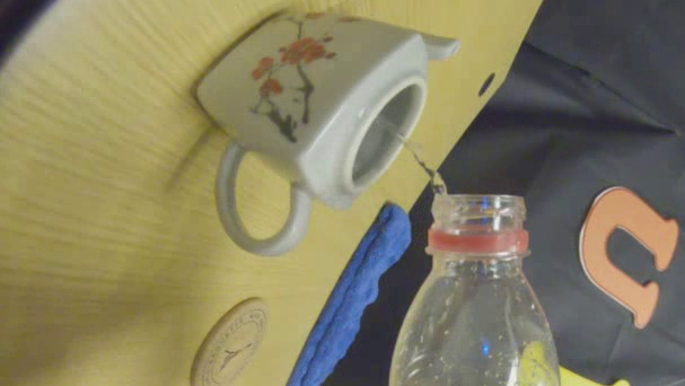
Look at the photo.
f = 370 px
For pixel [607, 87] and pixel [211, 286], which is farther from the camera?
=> pixel [607, 87]
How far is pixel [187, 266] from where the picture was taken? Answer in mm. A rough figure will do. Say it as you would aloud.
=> two hundred fourteen millimetres
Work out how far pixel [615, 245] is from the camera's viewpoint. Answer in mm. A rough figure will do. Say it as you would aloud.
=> six hundred sixty-two millimetres
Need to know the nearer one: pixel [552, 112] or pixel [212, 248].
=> pixel [212, 248]
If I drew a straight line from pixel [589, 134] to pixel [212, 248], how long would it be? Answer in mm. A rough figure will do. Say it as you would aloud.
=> nine hundred thirty-nine millimetres
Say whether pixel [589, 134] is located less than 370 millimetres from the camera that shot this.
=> no
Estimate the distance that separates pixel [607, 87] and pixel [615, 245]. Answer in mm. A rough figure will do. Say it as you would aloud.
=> five hundred sixty millimetres
